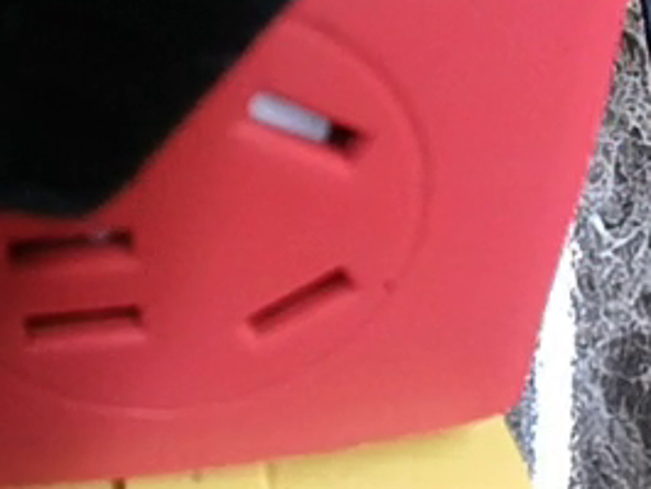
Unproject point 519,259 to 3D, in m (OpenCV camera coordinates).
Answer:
(0.014, 0.001, 0.058)

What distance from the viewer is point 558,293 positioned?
0.902 feet

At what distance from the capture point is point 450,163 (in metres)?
0.051

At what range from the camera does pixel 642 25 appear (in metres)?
0.301

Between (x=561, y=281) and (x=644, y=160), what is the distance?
0.181 ft

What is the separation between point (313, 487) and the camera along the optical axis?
7.0 centimetres

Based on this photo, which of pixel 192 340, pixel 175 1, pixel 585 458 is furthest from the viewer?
pixel 585 458

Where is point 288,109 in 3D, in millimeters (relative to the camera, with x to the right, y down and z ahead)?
(-2, -8, 47)

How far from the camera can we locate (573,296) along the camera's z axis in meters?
0.275

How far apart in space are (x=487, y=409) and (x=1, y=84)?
4.8 cm

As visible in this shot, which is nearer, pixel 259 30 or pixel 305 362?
pixel 259 30

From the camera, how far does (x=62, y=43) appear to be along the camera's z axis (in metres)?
0.034

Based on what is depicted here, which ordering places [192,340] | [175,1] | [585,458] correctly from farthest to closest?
[585,458], [192,340], [175,1]

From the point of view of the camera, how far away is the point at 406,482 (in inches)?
2.82

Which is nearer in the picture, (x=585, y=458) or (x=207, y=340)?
(x=207, y=340)

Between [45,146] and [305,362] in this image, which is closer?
[45,146]

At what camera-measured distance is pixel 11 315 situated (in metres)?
0.051

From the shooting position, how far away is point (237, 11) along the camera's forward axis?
1.37 inches

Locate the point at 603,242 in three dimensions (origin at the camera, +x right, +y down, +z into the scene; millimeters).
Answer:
(95, 1, 280)

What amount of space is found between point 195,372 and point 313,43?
0.082 feet
